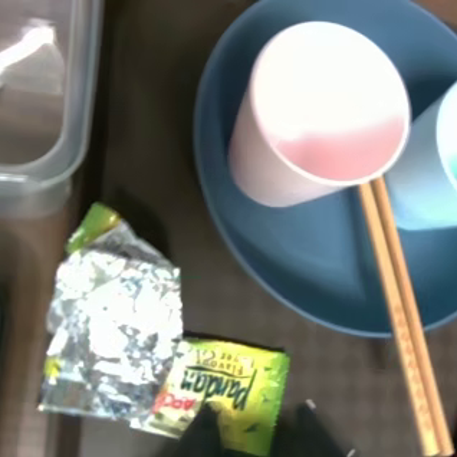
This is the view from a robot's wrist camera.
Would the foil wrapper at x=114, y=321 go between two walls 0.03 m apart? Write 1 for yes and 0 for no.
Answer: 0
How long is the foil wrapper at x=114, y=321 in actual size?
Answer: The span of the foil wrapper at x=114, y=321 along its longest direction is 0.094 m.
